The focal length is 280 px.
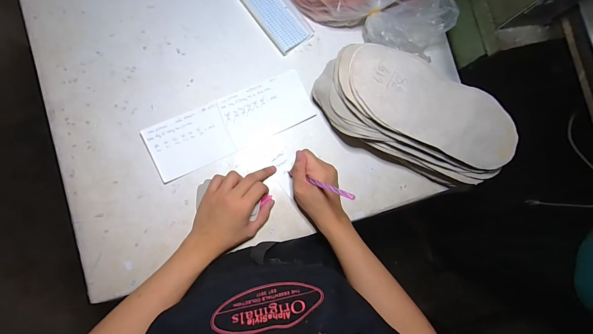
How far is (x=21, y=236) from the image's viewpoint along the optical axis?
1.208 m

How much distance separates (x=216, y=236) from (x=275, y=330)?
19.0 cm

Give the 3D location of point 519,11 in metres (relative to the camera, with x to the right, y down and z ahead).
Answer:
(0.371, -0.259, 0.468)

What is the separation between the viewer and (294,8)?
1.746ft

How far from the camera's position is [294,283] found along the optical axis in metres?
0.326

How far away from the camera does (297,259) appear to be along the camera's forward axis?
416 millimetres

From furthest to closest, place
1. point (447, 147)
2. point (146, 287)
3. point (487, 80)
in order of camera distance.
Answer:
point (487, 80) → point (447, 147) → point (146, 287)

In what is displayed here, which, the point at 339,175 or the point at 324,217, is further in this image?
the point at 339,175

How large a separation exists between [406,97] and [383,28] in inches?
5.79

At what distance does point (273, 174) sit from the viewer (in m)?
0.495

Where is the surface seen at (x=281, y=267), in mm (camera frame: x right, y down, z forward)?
(-19, 128, 359)

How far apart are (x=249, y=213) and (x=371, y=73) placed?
0.944 feet

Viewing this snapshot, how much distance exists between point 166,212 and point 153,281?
0.392 ft

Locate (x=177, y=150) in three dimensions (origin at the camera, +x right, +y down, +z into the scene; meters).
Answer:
(-0.203, -0.028, 0.480)

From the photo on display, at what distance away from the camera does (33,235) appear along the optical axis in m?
1.232

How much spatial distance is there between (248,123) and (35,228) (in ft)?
4.432

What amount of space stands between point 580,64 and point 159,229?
0.815 meters

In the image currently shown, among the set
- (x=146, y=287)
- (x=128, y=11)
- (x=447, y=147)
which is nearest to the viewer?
(x=146, y=287)

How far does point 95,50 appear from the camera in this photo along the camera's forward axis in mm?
479

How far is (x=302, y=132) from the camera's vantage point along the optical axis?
1.701ft

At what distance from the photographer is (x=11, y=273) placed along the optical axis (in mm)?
1198

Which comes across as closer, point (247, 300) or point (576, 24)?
point (247, 300)

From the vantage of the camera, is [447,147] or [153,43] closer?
[447,147]
